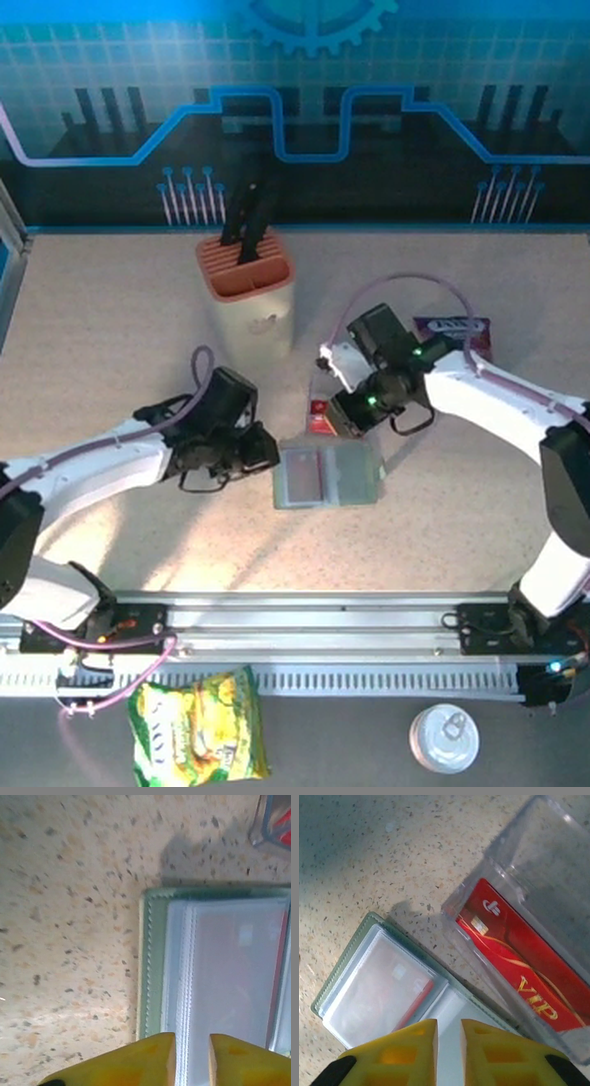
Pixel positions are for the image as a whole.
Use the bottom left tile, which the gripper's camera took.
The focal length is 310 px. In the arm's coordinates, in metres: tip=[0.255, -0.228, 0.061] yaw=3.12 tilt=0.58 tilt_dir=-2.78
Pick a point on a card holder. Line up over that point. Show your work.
Card holder: at (251, 976)
Where the gripper would land: (139, 995)
Error right in the picture ~ 0.055 m
Error up in the picture ~ -0.002 m
Picture right, in the arm's axes = (cos(yaw), sin(yaw)) = (cos(3.12), sin(3.12)) = (-1.000, 0.022)
Picture up, in the arm's axes = (-sin(yaw), cos(yaw)) = (-0.022, -1.000)
Move = error right * picture right + error up * picture up = 0.055 * (-1.000, 0.022) + (-0.002) * (-0.022, -1.000) = (-0.055, 0.003) m
Goal = tip + move = (0.255, -0.228) + (-0.055, 0.003) = (0.200, -0.225) m
Distance to move = sqrt((-0.055)**2 + 0.003**2) = 0.055 m
Lined up already (within 0.02 m)? 0.055 >= 0.02, so no
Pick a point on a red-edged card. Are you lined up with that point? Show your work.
Red-edged card: at (278, 960)
Where the gripper would land: (139, 995)
Error right in the picture ~ 0.074 m
Error up in the picture ~ 0.003 m
Picture right, in the arm's axes = (cos(yaw), sin(yaw)) = (cos(3.12), sin(3.12)) = (-1.000, 0.022)
Picture up, in the arm's axes = (-sin(yaw), cos(yaw)) = (-0.022, -1.000)
Move = error right * picture right + error up * picture up = 0.074 * (-1.000, 0.022) + 0.003 * (-0.022, -1.000) = (-0.074, -0.001) m
Goal = tip + move = (0.255, -0.228) + (-0.074, -0.001) = (0.181, -0.229) m
Distance to move = sqrt((-0.074)**2 + (-0.001)**2) = 0.074 m
Lined up (within 0.02 m)? 0.074 >= 0.02, so no
